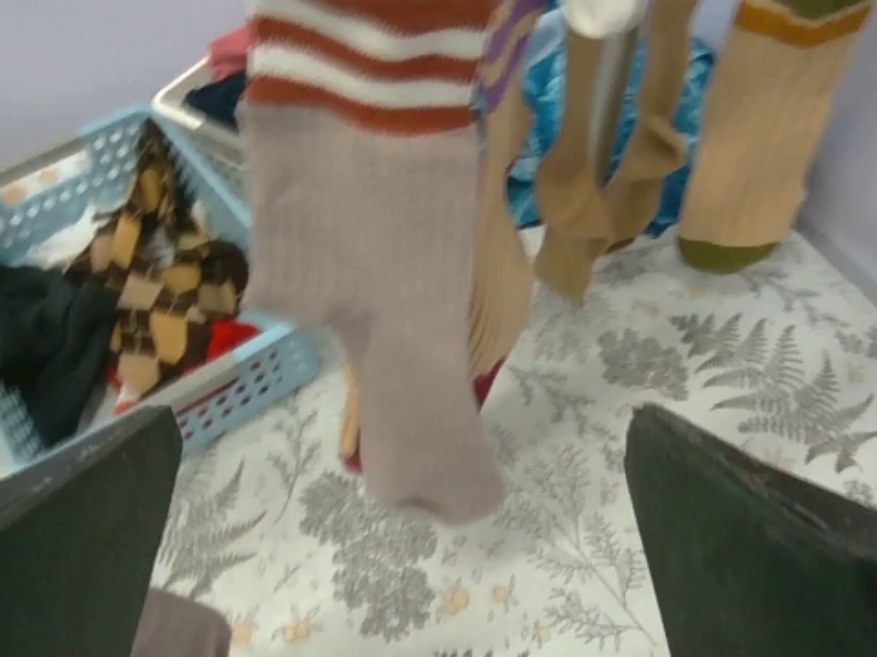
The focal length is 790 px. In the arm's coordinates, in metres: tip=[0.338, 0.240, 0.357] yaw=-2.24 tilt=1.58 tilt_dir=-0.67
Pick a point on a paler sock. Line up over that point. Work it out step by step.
Paler sock: at (779, 64)
Going straight down, the gripper lands: below the picture
Error right in the picture ≈ 0.199 m
Error up in the picture ≈ 0.306 m
Picture right, in the arm's axes = (cos(yaw), sin(yaw)) = (cos(-2.24), sin(-2.24)) = (-0.620, -0.784)
Picture up, in the arm's axes = (-sin(yaw), cos(yaw)) = (0.784, -0.620)
Move = error right × picture right + error up × picture up = 0.199 × (-0.620, -0.784) + 0.306 × (0.784, -0.620) = (0.117, -0.346) m
Target = tip + move = (0.338, 0.240) + (0.117, -0.346) = (0.455, -0.106) m
Distance to move = √(0.117² + (-0.346)²) = 0.365 m
Lined up already (within 0.02 m)? 0.365 ≥ 0.02, so no
